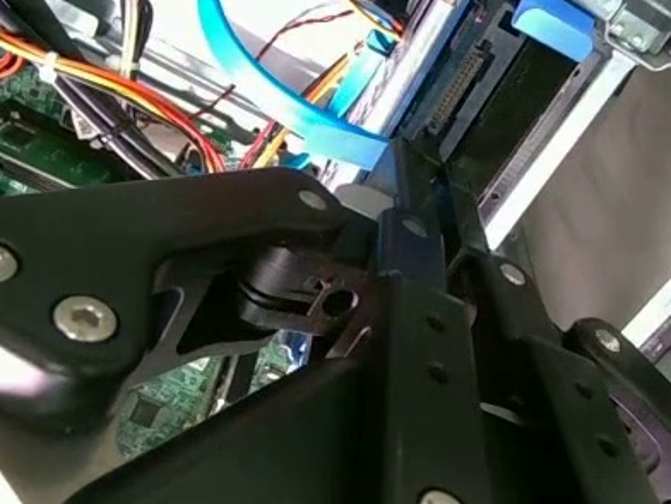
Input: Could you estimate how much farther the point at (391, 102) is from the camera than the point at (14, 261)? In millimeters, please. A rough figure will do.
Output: Around 85 millimetres, I think.
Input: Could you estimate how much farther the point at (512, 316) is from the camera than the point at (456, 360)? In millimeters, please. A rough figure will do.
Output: Around 24 millimetres, I think.
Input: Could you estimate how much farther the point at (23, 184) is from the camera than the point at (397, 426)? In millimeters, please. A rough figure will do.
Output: Around 255 millimetres, I think.
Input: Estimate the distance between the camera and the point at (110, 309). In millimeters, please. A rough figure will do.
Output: 76 millimetres, roughly.
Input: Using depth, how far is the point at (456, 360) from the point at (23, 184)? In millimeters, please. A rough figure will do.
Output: My estimate is 294 millimetres.
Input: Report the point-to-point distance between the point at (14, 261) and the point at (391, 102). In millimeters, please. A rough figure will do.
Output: Just about 104 millimetres.
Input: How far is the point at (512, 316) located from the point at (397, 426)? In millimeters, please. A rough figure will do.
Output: approx 45 millimetres
